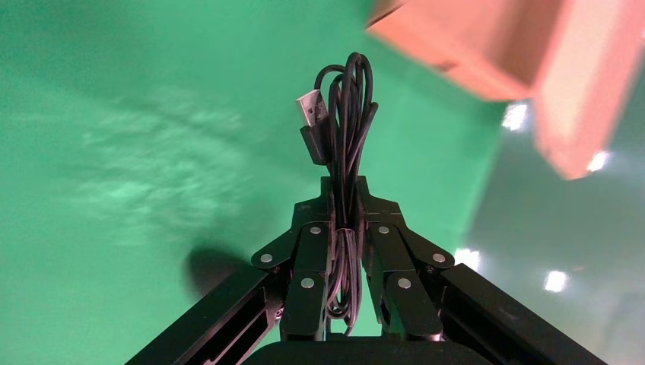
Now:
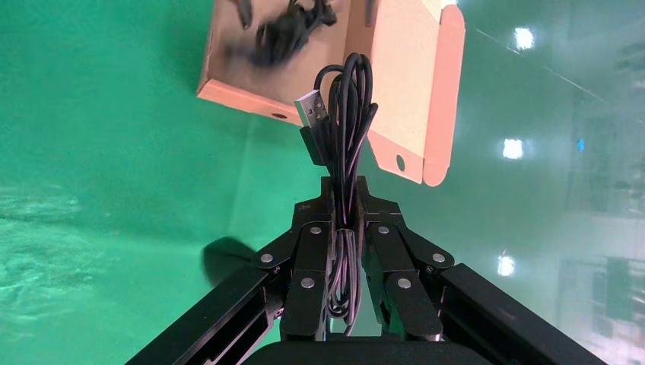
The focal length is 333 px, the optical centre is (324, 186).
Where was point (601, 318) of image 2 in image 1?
out of view
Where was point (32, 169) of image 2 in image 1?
[207, 78]
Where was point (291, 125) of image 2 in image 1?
[447, 82]
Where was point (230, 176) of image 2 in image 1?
[378, 125]
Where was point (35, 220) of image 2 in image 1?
[200, 130]
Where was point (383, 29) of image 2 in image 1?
out of view
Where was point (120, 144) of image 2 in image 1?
[286, 67]
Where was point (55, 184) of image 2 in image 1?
[223, 97]
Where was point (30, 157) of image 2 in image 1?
[208, 64]
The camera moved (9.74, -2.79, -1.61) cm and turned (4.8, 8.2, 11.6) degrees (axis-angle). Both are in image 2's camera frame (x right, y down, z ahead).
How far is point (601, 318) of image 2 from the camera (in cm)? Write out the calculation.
Same point in image 1: out of view, so can't triangulate
Depth ≈ 84.7 cm
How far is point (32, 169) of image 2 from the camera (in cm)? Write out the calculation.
Same point in image 1: (207, 78)
Lens distortion: small
Corrected for the turn = (207, 78) rotated by (-4.8, -8.2, -11.6) degrees = (136, 133)
Disparity in x = 136 - 32 = 104 px
Pixels from centre = 136 - 324 = -188 px
Depth = (focal length · move right - pixels from centre · move ahead) / disparity = (333 · 9.74 - (-188) · (-1.61)) / 104 = (3243.42 - 302.68) / 104 = 2940.74 / 104 = 28.3 cm
